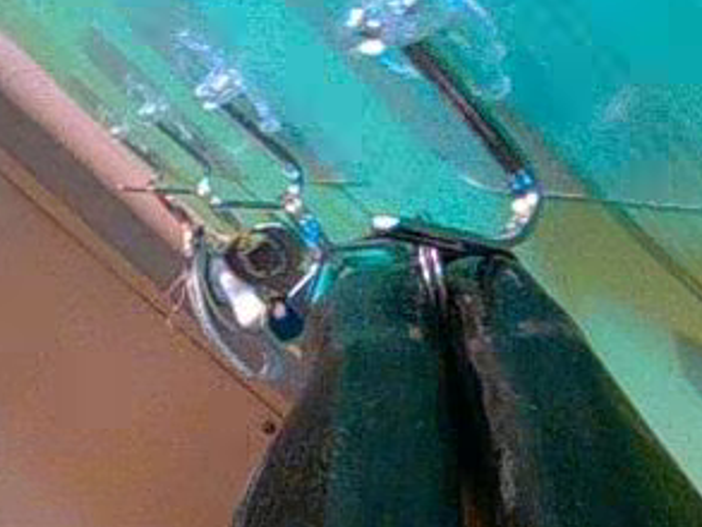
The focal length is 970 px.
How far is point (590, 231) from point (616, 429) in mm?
34

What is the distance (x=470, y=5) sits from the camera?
8.0cm

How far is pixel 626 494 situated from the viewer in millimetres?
66

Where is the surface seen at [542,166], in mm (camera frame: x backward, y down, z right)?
(-95, -10, 19)

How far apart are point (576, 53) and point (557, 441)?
30 mm

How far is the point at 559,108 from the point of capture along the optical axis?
8.3 cm

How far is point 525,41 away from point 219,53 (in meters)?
0.08

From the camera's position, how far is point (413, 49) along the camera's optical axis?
3.65 inches

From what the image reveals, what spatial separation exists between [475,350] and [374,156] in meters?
0.06

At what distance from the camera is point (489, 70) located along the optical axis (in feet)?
0.28

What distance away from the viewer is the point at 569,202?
9.8 centimetres

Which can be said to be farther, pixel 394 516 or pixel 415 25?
pixel 415 25

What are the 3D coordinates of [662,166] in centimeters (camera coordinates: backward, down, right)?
(-7.8, -0.8, 2.5)

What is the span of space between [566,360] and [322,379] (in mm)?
20

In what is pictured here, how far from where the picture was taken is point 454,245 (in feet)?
0.34

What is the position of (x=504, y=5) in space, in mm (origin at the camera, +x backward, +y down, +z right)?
(-76, -20, 12)

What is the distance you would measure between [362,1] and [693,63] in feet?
0.12

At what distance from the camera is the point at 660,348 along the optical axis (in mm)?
116

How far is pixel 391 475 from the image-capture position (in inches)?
2.60
